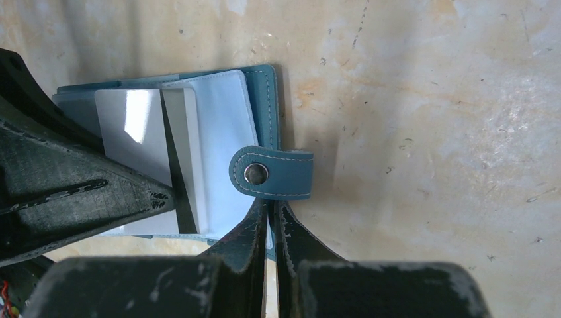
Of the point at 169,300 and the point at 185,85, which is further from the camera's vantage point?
the point at 185,85

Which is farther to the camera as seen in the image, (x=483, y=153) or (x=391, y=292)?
(x=483, y=153)

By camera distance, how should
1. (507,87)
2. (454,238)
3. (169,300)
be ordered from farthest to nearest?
(454,238)
(507,87)
(169,300)

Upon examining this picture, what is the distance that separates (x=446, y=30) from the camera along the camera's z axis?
0.104 m

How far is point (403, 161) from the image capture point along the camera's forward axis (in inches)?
4.83

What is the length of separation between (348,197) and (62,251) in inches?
11.28

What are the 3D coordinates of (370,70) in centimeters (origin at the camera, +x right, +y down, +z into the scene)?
(3.7, -3.7, 11.8)

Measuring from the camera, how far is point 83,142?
0.158 meters

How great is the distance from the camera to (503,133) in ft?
0.346

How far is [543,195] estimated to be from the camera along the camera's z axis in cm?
10.6

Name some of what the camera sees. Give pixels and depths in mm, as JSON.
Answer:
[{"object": "snap clasp", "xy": [271, 173], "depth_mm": 117}, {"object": "silvery card", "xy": [132, 126], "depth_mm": 160}]

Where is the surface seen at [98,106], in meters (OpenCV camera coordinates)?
(-0.105, -0.031, 0.164)

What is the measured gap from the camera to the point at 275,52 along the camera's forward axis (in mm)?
132

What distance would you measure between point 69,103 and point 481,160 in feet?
0.713

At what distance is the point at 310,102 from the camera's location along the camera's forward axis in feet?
0.432

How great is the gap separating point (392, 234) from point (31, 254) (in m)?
0.170

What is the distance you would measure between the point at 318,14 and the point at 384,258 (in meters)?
0.116

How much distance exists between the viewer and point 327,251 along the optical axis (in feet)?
0.250
